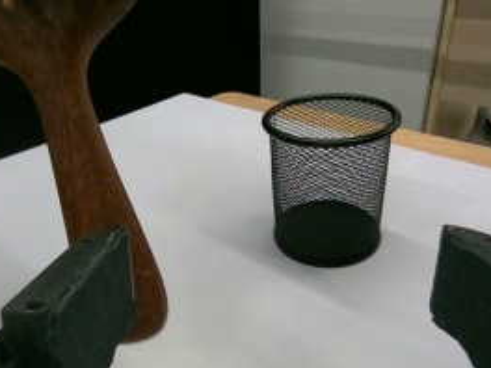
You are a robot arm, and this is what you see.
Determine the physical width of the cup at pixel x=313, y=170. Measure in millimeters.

75 millimeters

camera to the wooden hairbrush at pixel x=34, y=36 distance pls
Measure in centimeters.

12.9 centimeters

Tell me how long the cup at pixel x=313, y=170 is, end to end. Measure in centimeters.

12.7 centimeters

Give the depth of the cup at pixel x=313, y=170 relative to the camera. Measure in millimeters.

248 millimeters

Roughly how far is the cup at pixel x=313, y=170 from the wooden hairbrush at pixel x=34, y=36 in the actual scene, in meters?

0.164 meters

